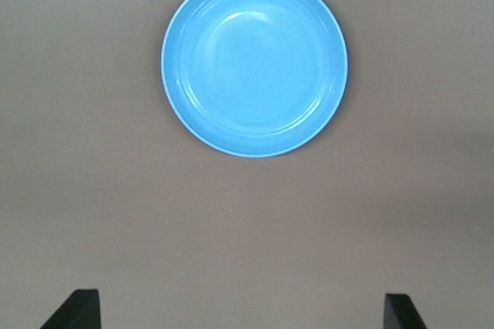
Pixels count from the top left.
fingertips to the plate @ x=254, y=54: 396 mm
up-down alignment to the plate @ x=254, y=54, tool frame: 95 mm up
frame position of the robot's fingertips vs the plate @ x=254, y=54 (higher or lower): lower
